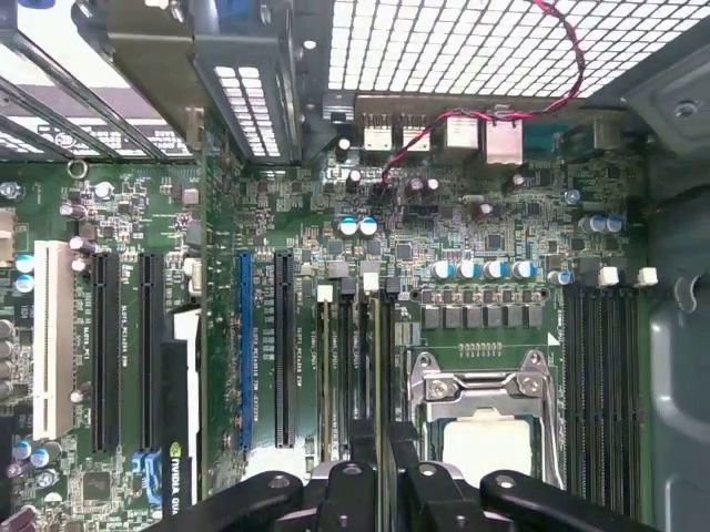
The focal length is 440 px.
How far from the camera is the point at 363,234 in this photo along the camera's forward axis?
0.21m

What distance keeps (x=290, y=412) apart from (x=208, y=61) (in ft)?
0.50

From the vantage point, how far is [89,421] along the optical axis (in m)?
0.20

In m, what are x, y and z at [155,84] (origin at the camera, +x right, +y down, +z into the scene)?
(-0.056, -0.054, 0.124)

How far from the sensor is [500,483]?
0.321ft

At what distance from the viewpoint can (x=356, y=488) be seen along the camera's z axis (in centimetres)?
9.6

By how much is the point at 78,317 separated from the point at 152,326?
1.38 inches

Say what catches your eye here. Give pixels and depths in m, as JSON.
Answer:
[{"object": "processor socket", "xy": [483, 427], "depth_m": 0.210}]

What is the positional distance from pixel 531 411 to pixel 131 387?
0.19 m

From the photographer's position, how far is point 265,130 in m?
0.17

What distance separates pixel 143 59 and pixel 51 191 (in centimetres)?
12.8

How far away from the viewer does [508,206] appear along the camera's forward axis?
0.22 meters

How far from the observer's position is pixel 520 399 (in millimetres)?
213

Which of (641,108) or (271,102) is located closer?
(271,102)

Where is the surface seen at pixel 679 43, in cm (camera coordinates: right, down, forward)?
(10.8, -7.6, 14.4)

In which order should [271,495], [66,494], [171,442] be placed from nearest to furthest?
[271,495], [171,442], [66,494]

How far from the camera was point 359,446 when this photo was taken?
13.1 cm

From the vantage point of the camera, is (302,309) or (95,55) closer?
(95,55)
